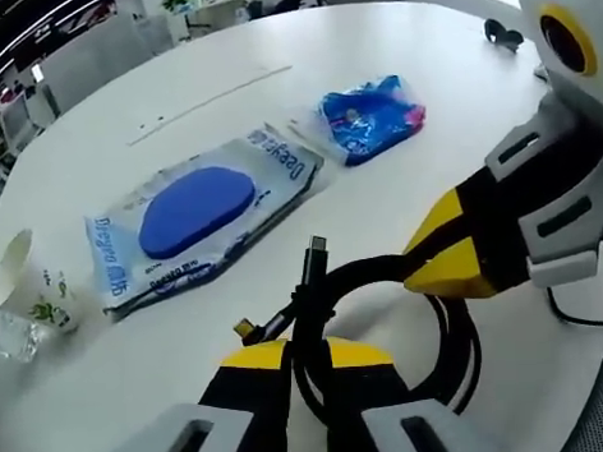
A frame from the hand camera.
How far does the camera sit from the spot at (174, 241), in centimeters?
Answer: around 19.7 centimeters
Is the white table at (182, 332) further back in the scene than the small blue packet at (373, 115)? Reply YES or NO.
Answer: NO
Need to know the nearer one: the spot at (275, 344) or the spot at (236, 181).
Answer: the spot at (275, 344)
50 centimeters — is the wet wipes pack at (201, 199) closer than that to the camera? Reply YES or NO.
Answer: YES
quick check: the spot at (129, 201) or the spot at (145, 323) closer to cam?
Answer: the spot at (145, 323)
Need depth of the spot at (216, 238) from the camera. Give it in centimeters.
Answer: around 20.4 centimeters
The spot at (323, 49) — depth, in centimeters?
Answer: around 46.2 centimeters
